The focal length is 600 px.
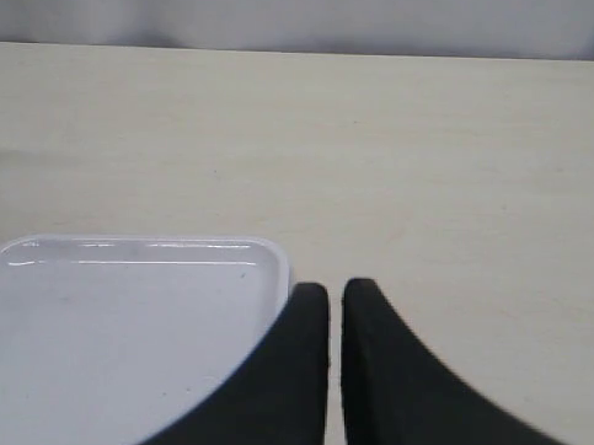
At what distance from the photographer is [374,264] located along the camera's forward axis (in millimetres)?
412

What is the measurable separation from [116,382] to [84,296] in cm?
7.4

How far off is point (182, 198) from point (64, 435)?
199mm

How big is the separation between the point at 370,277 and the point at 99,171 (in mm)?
247

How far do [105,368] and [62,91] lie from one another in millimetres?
369

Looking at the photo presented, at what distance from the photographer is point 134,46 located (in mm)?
732

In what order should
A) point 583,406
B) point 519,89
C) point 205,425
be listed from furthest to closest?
point 519,89 → point 583,406 → point 205,425

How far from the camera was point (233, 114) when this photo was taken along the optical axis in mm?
579

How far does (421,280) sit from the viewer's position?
400 mm

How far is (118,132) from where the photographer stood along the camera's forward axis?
55.4 centimetres

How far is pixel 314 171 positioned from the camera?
50.2 cm

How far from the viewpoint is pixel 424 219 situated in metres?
0.450

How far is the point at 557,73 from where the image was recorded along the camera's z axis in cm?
65.6

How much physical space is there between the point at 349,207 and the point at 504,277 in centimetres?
12.4

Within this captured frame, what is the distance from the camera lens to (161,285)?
0.402 meters

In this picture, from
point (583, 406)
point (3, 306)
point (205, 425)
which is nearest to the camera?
point (205, 425)

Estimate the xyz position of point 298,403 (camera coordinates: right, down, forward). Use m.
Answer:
(0.000, 0.021, 0.073)

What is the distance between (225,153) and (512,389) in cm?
30.1

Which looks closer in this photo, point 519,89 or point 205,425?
point 205,425

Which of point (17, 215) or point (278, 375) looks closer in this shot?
point (278, 375)

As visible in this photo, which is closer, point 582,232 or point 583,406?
point 583,406

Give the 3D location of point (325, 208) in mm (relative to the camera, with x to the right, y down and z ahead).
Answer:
(22, -11, 461)

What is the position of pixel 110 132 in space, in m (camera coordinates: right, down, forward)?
(-0.170, -0.083, 0.554)
